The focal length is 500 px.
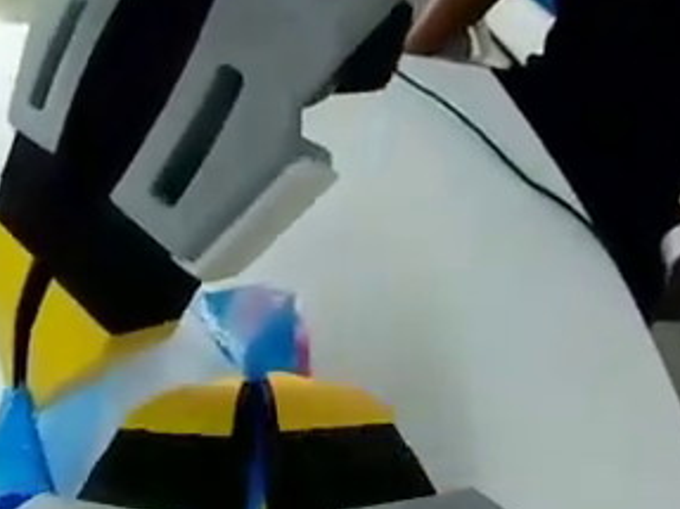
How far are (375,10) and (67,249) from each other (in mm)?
74

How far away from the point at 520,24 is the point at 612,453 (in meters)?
2.843

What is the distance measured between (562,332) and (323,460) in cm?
21.1

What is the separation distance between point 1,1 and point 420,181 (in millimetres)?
2836

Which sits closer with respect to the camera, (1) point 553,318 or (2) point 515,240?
(1) point 553,318

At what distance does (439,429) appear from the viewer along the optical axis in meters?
0.202

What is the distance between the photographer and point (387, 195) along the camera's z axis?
0.298 metres

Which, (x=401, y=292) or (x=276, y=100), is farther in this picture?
(x=401, y=292)

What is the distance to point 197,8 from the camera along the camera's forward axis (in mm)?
83

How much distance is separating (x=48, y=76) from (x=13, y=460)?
0.318 ft

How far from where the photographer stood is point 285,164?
7.6 centimetres

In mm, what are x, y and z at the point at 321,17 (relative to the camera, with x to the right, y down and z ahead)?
(-2, -36, 70)

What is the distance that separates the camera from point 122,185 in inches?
3.25

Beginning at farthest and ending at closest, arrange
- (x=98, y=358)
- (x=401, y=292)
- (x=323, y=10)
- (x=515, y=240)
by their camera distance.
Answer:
(x=515, y=240), (x=401, y=292), (x=98, y=358), (x=323, y=10)

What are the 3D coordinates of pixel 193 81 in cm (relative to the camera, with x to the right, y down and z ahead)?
(-2.4, -2.8, 7.7)

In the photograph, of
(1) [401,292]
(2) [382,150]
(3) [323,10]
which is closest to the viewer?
(3) [323,10]

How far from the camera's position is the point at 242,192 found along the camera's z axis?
3.06 inches

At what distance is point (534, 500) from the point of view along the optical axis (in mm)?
185

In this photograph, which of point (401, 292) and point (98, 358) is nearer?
point (98, 358)

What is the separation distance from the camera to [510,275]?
272 millimetres

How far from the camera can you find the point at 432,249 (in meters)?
0.274

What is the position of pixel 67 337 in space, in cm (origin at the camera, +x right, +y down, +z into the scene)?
(-5.5, 1.9, 9.2)

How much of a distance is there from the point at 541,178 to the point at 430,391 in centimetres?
20.3
